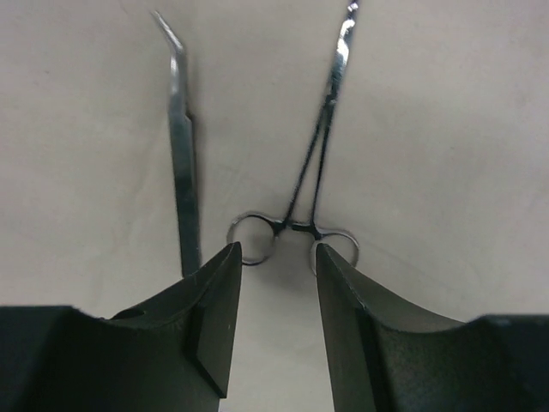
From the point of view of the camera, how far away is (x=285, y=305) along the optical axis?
17.8cm

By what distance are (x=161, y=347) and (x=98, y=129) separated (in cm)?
12.3

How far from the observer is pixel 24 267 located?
174 mm

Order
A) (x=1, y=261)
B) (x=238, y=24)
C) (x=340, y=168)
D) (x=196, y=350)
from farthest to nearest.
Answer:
1. (x=1, y=261)
2. (x=340, y=168)
3. (x=238, y=24)
4. (x=196, y=350)

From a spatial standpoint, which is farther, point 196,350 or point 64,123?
point 64,123

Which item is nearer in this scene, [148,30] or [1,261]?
[148,30]

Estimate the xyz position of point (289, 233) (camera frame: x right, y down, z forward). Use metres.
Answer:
(0.004, 0.010, 0.162)

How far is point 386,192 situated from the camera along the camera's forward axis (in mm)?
152

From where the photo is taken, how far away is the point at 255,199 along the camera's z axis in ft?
0.511

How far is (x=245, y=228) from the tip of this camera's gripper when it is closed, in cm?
2.2

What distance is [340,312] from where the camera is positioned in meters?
0.096

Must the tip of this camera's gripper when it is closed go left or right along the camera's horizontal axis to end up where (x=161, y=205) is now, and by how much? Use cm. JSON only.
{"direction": "left", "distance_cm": 5.5}

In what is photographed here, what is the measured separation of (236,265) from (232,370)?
0.314 feet

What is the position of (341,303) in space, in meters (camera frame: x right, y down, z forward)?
(0.017, 0.025, 0.092)

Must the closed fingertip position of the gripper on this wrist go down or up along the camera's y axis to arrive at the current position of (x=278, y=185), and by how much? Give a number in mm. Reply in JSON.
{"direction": "up", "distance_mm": 29}

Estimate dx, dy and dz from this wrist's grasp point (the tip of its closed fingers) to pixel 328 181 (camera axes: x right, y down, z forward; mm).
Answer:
(22, -31, 2)

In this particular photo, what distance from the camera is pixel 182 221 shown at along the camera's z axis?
0.160 meters

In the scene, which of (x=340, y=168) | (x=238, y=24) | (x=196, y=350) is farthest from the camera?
(x=340, y=168)

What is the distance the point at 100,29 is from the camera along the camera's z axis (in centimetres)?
13.0

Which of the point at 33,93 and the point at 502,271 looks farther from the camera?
the point at 502,271

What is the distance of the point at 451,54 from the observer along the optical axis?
12.9 cm

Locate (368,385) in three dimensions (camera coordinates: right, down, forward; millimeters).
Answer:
(17, 34, 65)

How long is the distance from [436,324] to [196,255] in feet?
0.461

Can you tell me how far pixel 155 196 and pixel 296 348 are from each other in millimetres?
112

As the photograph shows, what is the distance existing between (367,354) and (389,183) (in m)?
0.100

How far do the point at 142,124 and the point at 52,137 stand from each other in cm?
4.2

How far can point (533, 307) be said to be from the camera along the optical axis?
17.4 centimetres
